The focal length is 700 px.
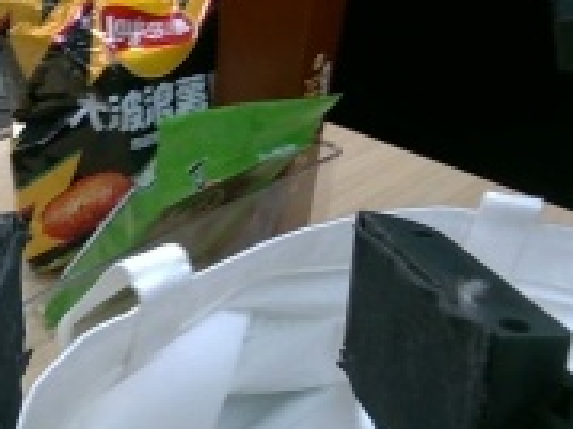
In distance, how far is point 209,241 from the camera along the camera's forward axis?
1.229 feet

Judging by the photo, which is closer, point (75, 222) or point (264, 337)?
point (264, 337)

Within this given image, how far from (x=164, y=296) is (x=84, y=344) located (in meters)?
0.03

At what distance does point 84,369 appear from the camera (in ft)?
0.65

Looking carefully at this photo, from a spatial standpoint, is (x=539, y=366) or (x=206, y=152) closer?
(x=539, y=366)

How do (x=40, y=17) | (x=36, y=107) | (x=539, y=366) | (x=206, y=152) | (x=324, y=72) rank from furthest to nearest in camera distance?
(x=324, y=72) → (x=36, y=107) → (x=40, y=17) → (x=206, y=152) → (x=539, y=366)

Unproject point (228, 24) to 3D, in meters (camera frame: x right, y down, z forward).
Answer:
(-0.031, -0.101, 0.370)

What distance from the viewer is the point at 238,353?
0.29 meters

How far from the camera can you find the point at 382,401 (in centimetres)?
9.7

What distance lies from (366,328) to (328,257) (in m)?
0.19

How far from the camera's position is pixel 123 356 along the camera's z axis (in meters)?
0.21

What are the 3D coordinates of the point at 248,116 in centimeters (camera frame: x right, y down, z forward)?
(-1.8, -4.3, 31.1)

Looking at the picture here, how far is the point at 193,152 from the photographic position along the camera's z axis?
0.29m

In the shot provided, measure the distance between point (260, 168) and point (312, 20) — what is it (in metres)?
0.08

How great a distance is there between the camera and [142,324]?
209 millimetres

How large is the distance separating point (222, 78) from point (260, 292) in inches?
5.72

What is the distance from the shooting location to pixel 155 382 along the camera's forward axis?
239mm

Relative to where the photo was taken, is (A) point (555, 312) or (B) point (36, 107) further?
(B) point (36, 107)

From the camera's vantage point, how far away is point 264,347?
299 millimetres

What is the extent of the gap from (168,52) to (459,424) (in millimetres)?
314

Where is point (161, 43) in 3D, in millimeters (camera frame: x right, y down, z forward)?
(-66, -91, 362)

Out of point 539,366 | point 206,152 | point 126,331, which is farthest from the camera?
point 206,152

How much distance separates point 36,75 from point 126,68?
48mm
